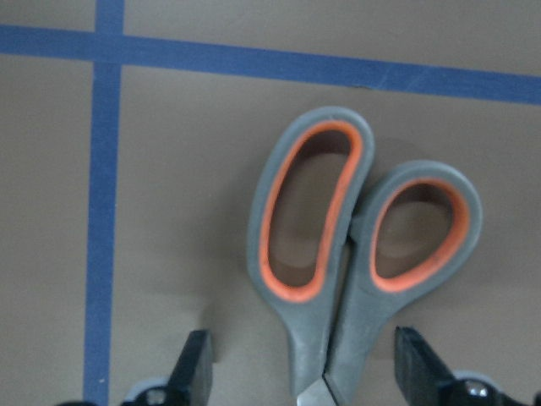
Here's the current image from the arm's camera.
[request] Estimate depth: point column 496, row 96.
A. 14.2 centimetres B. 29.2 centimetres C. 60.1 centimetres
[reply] A.
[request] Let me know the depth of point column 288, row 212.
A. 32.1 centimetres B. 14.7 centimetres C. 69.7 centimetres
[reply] B.
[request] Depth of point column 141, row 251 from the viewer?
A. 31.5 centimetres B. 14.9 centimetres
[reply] B.
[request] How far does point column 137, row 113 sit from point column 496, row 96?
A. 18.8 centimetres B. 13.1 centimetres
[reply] B.
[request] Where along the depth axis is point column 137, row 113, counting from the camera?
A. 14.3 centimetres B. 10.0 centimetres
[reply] A.
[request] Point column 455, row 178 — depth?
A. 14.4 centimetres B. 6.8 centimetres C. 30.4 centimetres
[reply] A.
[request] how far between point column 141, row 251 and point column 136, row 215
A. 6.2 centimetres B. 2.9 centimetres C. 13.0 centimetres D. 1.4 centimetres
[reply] D.
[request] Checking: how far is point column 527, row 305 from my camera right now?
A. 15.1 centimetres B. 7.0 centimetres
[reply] A.
